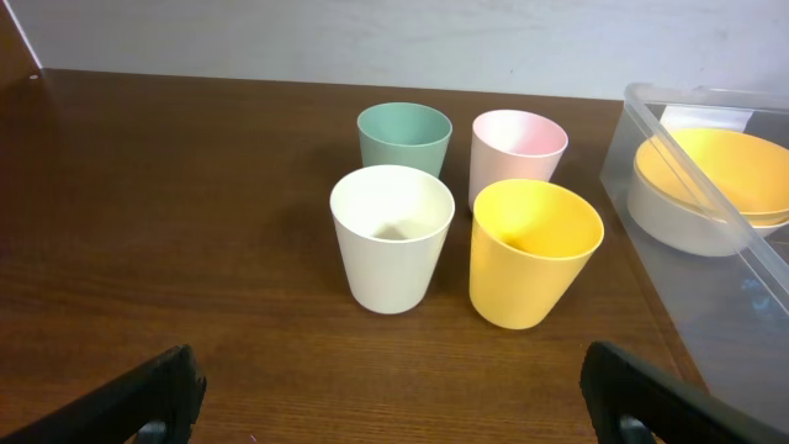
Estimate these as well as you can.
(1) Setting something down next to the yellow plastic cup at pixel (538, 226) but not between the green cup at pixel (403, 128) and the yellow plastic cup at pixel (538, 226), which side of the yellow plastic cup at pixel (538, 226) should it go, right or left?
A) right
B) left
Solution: A
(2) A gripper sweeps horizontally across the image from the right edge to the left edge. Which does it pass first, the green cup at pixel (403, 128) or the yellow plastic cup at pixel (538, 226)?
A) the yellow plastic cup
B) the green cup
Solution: A
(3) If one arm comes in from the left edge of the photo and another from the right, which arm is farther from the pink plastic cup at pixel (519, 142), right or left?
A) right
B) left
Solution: B
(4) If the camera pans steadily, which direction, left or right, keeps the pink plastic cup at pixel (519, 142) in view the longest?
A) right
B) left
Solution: A
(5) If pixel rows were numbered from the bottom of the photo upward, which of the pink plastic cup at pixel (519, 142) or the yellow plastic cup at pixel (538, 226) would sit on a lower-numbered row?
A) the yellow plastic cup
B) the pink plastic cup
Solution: A
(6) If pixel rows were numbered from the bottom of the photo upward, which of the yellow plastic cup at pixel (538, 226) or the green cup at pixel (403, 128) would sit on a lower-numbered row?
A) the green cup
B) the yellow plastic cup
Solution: B
